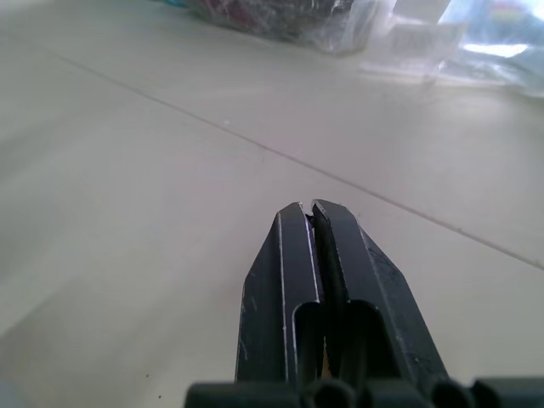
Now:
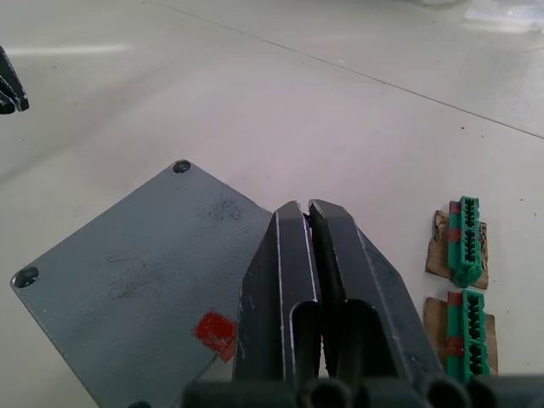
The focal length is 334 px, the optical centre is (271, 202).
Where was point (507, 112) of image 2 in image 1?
[389, 181]
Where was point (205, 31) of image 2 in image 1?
[87, 87]
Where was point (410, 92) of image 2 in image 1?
[292, 159]
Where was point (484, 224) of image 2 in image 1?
hidden
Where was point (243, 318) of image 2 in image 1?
on the gripper
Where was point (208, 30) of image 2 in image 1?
[91, 85]
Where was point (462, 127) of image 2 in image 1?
hidden
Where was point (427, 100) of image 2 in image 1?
[308, 169]
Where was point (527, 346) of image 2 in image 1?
out of view
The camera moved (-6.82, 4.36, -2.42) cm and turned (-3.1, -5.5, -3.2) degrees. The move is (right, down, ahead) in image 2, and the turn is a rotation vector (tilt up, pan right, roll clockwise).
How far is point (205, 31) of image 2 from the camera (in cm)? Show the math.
In image 1: (87, 87)
Lens distortion: small
With the camera's turn undone = (87, 87) rotated by (3.1, 5.5, 3.2) degrees = (130, 63)
Disparity in x = 130 − 205 = -75 px
Pixels from centre = 130 − 271 = -141 px
Depth = (focal length × move right − pixels from centre × move ahead) / disparity = (334 × (-6.82) − (-141) × (-2.42)) / (-75) = (-2277.88 − 341.22) / (-75) = -2619.1 / (-75) = 34.9 cm
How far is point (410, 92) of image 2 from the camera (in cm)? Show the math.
In image 1: (292, 159)
Lens distortion: small
With the camera's turn undone = (292, 159) rotated by (3.1, 5.5, 3.2) degrees = (328, 142)
Disparity in x = 328 − 410 = -82 px
Pixels from centre = 328 − 271 = 57 px
Depth = (focal length × move right − pixels from centre × move ahead) / disparity = (334 × (-6.82) − 57 × (-2.42)) / (-82) = (-2277.88 − (-137.94)) / (-82) = -2139.94 / (-82) = 26.1 cm
